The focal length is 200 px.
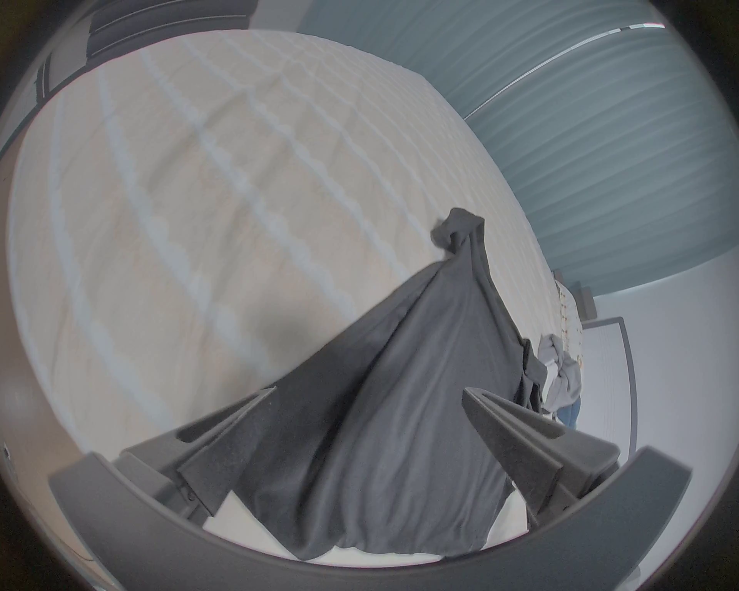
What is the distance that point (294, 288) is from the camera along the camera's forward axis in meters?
0.14

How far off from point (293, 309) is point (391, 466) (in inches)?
6.30

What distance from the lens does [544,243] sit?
1.16 metres

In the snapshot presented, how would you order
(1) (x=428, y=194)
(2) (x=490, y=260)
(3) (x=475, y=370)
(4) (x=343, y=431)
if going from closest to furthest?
(4) (x=343, y=431) < (3) (x=475, y=370) < (1) (x=428, y=194) < (2) (x=490, y=260)

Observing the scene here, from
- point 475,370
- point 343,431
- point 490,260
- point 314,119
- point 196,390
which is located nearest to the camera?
point 196,390

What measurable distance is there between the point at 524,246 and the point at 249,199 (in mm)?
819

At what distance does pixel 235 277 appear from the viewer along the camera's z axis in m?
0.12

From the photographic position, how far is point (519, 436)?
48mm

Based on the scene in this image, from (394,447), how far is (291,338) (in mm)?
130

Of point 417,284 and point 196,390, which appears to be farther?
point 417,284

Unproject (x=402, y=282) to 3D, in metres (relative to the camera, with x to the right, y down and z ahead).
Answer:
(0.034, -0.012, 0.200)

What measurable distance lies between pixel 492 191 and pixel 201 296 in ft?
2.43

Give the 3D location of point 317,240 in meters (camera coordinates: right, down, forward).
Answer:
(-0.043, -0.045, 0.160)

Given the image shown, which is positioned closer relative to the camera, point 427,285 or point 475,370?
point 427,285

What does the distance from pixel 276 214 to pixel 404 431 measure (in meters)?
0.22

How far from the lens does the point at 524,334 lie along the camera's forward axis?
0.39 m

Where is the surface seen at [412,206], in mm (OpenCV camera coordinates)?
(58, -115, 246)

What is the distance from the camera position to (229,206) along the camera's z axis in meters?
0.12

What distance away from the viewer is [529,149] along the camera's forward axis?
84.1cm

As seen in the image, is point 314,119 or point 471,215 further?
point 471,215

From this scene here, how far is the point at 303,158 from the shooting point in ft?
0.56

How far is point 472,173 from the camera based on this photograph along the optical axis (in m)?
0.46

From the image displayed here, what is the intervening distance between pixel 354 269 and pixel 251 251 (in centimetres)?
8.4
